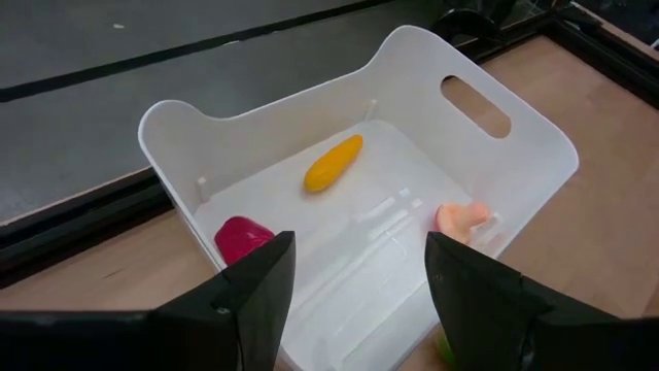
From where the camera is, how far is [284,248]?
0.091 m

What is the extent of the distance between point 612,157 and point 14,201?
4.496ft

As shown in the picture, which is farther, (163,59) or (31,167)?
(163,59)

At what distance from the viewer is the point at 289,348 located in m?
0.174

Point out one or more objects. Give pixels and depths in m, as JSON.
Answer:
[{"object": "white bin", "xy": [535, 155], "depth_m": 0.203}]

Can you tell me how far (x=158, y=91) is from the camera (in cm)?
131.3

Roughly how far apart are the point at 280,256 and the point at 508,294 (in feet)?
0.172

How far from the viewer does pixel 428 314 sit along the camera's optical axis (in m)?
0.197

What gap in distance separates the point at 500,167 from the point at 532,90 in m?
0.206

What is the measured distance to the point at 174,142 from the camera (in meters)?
0.158

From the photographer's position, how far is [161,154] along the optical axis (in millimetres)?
149

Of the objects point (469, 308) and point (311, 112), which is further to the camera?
point (311, 112)

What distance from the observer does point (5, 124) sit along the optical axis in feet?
3.617

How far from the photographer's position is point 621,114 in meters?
0.378

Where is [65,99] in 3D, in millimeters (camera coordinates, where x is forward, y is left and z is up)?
(1202, 974, 326)

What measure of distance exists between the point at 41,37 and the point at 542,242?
184.9cm

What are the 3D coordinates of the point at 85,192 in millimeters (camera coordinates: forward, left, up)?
(181, 135, -2)

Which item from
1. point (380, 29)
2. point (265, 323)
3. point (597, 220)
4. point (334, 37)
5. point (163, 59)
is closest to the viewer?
point (265, 323)
